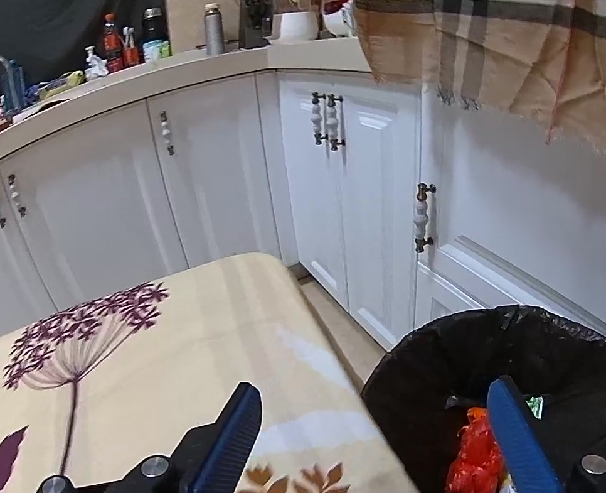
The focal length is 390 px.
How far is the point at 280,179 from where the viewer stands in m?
1.14

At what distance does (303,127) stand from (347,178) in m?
0.22

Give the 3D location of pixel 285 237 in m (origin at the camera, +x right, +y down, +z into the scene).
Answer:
(-0.056, -0.031, 1.240)

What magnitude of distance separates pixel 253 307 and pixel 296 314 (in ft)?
0.11

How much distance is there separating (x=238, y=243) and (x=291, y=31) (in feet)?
2.23

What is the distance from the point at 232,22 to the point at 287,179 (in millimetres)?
731

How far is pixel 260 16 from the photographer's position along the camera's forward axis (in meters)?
1.17

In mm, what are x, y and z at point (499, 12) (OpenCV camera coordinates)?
(177, -238, 292)

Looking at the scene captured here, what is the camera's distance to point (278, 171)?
1123 mm

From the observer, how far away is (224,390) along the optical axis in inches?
8.18

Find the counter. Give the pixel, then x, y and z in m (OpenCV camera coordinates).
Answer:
[211,65], at (-0.247, -0.460, 0.890)

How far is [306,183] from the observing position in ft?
3.33

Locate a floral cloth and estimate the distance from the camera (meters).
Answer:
[86,371], 0.237 meters

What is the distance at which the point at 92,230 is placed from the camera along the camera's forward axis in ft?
3.09

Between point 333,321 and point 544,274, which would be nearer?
point 544,274

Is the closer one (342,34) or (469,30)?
(469,30)

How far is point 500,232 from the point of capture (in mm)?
460

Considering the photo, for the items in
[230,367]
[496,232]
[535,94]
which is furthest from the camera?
[496,232]

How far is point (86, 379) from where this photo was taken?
23.0 centimetres
